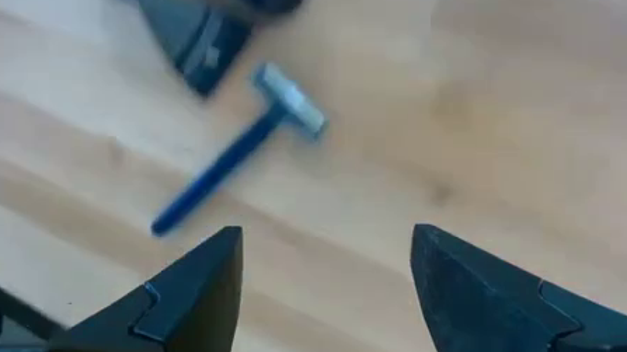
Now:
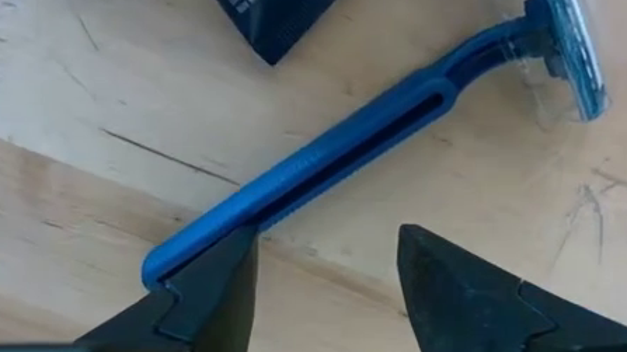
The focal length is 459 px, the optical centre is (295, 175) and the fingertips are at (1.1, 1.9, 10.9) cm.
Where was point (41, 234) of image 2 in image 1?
[120, 182]
